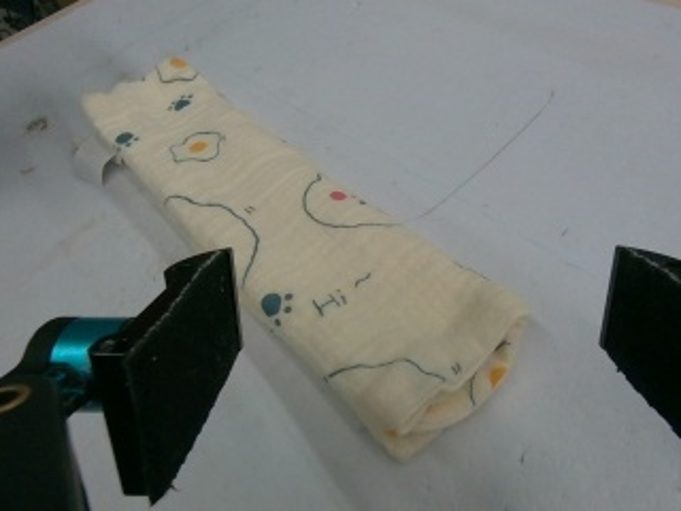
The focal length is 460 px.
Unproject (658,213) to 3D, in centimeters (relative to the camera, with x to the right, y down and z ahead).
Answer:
(13.9, -1.8, 19.2)

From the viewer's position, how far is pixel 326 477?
0.162 m

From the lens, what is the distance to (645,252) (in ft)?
0.288

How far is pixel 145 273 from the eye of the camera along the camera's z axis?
24.3 cm

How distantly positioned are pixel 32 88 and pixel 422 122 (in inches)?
13.35

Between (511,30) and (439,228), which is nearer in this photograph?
(439,228)

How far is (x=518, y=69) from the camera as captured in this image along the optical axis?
27.3 centimetres

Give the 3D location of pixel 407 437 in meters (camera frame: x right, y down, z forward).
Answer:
(0.023, 0.062, 0.156)

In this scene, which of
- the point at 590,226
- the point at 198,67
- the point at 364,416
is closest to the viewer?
the point at 364,416

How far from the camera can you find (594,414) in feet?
0.502

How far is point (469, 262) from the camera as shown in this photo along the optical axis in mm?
200

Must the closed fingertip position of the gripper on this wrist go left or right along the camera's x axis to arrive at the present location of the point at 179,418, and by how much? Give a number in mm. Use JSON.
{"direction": "left", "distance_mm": 43}

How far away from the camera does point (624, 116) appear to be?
0.230 meters

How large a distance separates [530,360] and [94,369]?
14.9cm

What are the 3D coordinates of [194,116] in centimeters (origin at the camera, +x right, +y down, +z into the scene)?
(-8.6, -8.3, 28.1)

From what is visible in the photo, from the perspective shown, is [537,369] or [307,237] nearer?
[537,369]

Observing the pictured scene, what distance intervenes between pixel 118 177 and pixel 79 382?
257 millimetres

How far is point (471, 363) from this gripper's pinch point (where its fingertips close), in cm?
5.6

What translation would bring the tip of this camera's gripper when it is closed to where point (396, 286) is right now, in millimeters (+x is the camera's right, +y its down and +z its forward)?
(5, 5, 65)

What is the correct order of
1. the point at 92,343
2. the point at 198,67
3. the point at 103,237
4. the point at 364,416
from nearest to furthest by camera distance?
the point at 92,343 < the point at 364,416 < the point at 103,237 < the point at 198,67

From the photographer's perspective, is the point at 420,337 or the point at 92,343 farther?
the point at 420,337

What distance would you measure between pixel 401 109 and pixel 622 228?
14.1 cm

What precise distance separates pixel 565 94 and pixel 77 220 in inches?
11.41

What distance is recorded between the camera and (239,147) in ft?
0.821

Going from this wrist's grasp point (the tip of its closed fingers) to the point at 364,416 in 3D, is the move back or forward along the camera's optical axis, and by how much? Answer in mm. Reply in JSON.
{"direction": "forward", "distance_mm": 38}

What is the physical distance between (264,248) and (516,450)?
12.4 cm

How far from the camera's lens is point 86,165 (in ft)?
0.980
